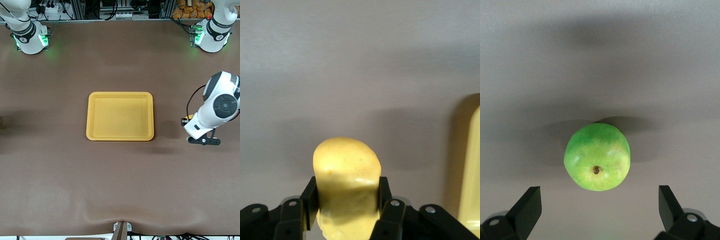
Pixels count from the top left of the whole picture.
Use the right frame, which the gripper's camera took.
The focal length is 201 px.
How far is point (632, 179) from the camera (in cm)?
31.9
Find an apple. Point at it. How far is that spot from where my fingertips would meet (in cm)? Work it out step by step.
Where the fingertips would meet: pixel (599, 189), depth: about 16.4 cm
Apple: pixel (597, 156), depth: about 22.3 cm
Ahead = object depth - fingertip depth = 22.3 - 16.4 = 5.9 cm
Right of the fingertips: about -0.7 cm
Down from the fingertips: about -1.5 cm
Distance = sqrt(ahead^2 + right^2 + down^2) = sqrt(5.9^2 + (-0.7)^2 + (-1.5)^2) = 6.1 cm
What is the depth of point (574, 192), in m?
0.34
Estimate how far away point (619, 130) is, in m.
0.28
